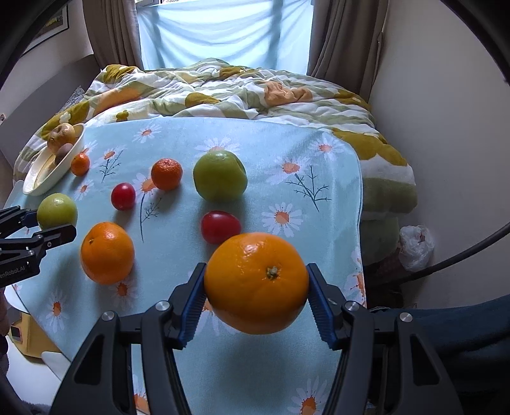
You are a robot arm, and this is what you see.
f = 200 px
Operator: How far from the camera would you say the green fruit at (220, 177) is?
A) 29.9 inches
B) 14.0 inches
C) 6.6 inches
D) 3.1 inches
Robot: C
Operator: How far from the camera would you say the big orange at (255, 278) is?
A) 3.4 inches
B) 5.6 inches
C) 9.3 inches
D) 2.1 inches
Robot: A
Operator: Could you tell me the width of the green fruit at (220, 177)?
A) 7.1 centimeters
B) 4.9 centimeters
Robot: B
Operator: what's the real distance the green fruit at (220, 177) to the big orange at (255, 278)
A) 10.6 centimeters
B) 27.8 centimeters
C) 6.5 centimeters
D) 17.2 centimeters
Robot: A
